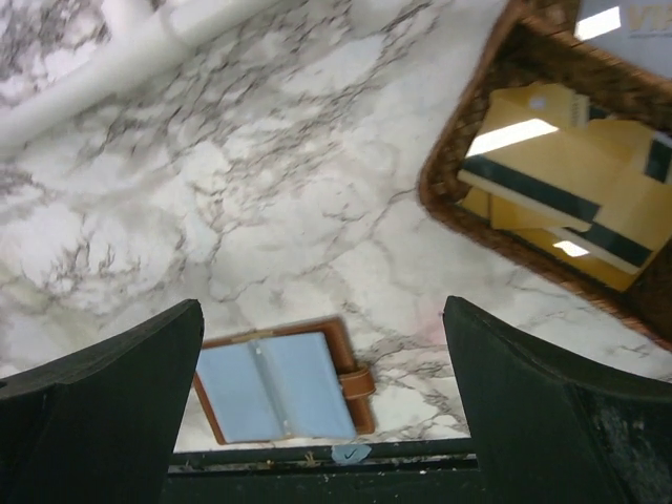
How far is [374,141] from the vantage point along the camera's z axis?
0.919ft

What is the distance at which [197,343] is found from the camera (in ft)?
0.463

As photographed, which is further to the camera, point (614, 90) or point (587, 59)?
point (614, 90)

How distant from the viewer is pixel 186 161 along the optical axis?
32.3cm

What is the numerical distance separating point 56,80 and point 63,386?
36.0cm

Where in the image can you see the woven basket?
[441,200]

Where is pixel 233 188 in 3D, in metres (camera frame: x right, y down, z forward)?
(-0.081, -0.051, 0.318)

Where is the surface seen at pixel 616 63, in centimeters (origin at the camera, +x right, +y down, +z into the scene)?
(11.4, -7.8, 16.7)

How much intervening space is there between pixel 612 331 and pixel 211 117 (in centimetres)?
31.9

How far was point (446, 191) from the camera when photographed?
27.3 centimetres

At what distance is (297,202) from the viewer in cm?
30.7

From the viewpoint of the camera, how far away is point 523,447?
8.5 cm

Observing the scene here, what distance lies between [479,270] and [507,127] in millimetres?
95

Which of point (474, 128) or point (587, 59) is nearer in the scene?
point (587, 59)

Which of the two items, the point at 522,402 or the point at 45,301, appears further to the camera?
the point at 45,301

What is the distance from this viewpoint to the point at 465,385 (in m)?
0.123

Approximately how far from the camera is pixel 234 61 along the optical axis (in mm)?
291

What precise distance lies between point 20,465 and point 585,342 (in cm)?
30.7
